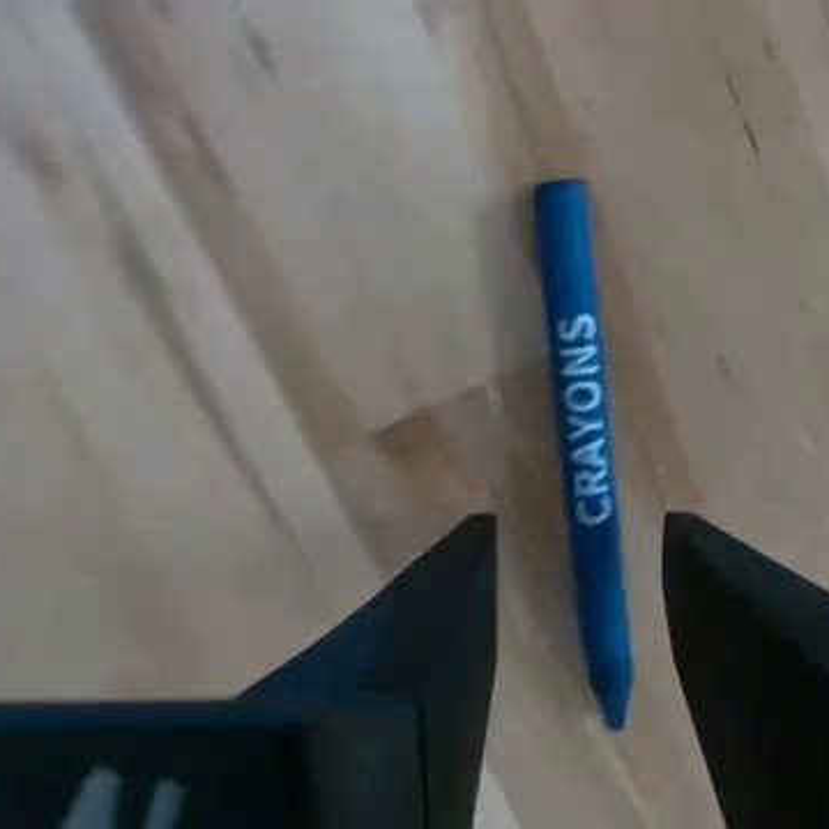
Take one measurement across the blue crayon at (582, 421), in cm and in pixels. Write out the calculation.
Actual size ~ 8.7 cm
Edges: (559, 180), (612, 728)
Apparent size = sqrt((612 - 559)**2 + (728 - 180)**2) = 551 px
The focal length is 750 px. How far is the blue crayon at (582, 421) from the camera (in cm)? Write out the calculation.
Depth = focal length * actual size / apparent size = 750 * 8.7 / 551 = 11.8 cm
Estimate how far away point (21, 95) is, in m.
0.107
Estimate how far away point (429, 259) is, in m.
0.111
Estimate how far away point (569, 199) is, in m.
0.105
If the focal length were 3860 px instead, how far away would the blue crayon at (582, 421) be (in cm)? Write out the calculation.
Depth = focal length * actual size / apparent size = 3860 * 8.7 / 551 = 60.9 cm
